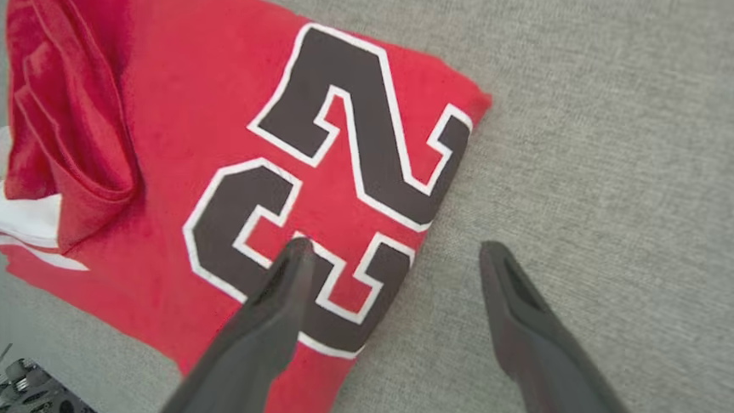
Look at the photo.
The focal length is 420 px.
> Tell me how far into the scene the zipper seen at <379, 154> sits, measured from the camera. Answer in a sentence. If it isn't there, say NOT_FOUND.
NOT_FOUND
> Point to the garment. If it isn't there, say NOT_FOUND.
<219, 155>
> is the camera less than 0.13 meters away from point <286, 334>
Reply YES or NO.
YES
